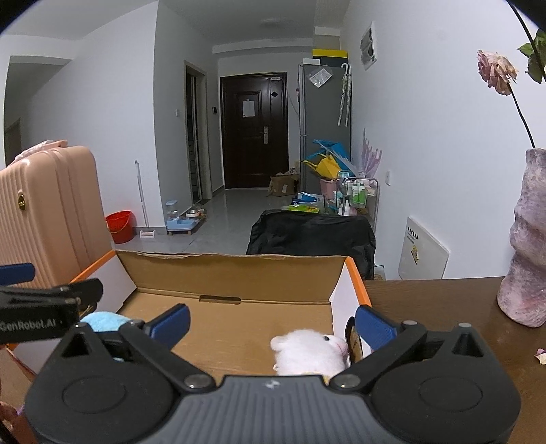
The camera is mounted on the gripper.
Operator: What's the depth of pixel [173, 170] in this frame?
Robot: 2.71 meters
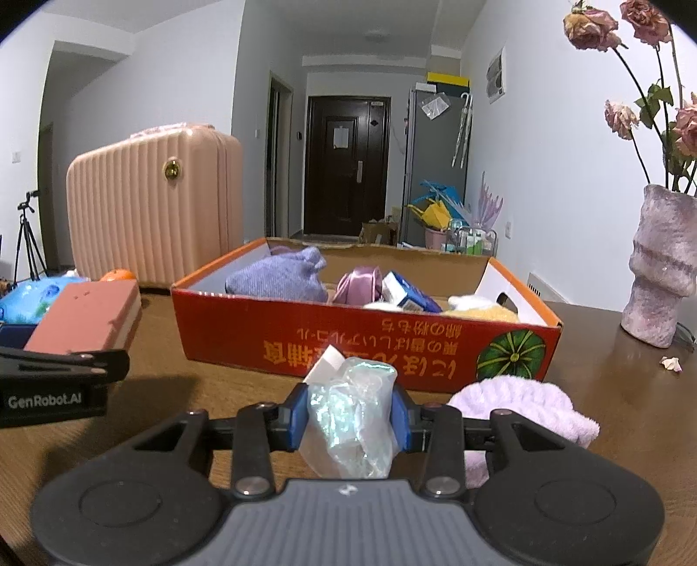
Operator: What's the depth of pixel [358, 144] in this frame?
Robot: 4.11 meters
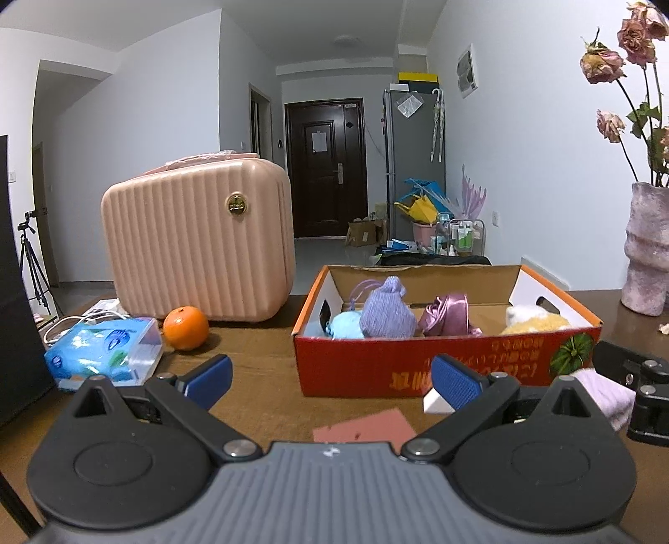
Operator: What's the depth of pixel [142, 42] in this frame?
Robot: 2.02 meters
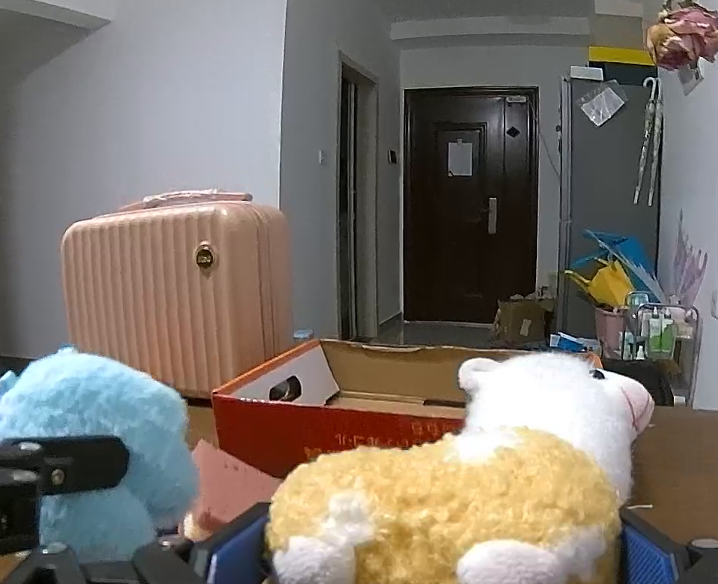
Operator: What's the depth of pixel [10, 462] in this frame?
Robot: 0.13 meters
